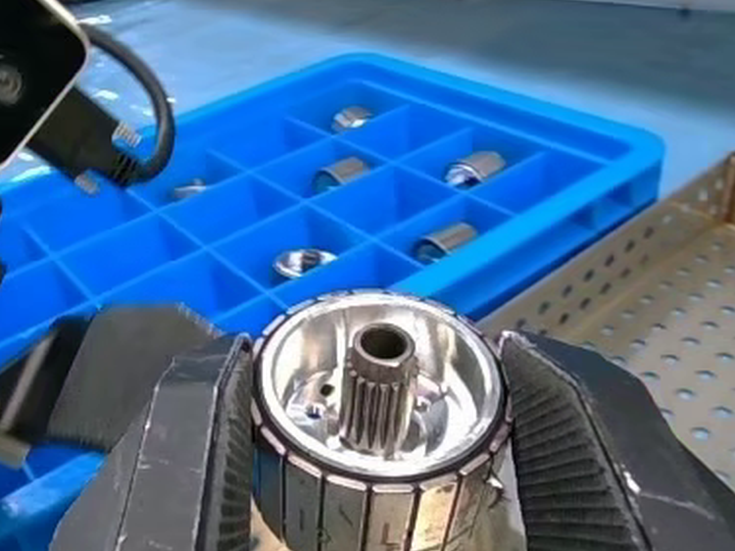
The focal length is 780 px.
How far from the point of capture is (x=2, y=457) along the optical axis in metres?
0.153

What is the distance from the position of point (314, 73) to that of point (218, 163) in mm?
93

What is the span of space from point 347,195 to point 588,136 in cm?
12.0

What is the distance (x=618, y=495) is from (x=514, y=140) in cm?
36.4

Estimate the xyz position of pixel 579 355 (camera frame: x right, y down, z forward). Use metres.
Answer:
(0.023, 0.009, 0.086)

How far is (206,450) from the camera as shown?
67mm

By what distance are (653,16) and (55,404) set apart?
64.7cm

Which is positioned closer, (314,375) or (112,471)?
(112,471)

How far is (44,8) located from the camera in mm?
164

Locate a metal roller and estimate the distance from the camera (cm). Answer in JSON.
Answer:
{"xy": [373, 436], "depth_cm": 9.4}

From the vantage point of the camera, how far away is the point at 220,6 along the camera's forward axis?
851mm

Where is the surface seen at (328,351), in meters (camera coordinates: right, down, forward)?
(-0.005, 0.010, 0.103)

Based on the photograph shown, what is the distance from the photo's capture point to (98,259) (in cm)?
36.2

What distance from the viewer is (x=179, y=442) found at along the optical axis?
0.069 m

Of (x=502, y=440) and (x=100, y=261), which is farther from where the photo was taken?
(x=100, y=261)

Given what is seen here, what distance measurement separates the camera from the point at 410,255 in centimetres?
35.3

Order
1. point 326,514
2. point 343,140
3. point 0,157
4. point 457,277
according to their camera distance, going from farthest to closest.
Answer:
point 343,140 → point 457,277 → point 0,157 → point 326,514

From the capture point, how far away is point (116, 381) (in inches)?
5.61
